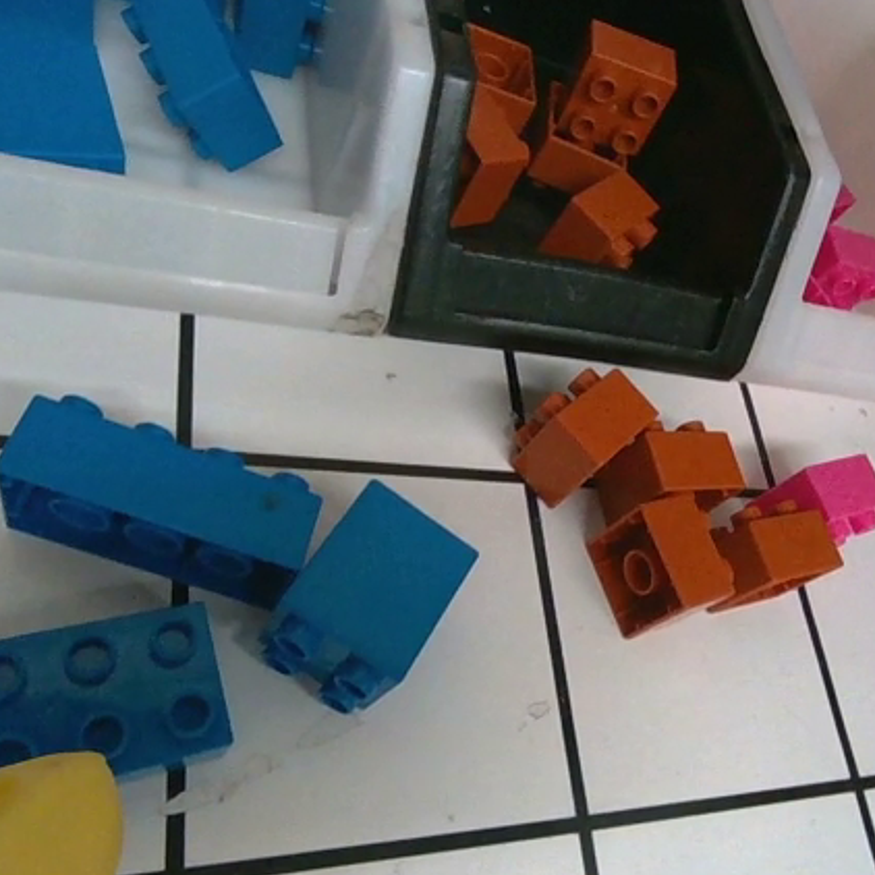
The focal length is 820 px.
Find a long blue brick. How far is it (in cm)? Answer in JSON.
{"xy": [353, 625], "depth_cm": 17.8}
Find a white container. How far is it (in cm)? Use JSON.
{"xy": [293, 237], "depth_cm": 20.0}
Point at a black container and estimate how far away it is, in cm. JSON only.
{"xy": [726, 171], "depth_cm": 26.4}
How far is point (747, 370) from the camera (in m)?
0.269
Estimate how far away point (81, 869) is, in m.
0.088
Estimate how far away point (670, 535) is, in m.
0.226
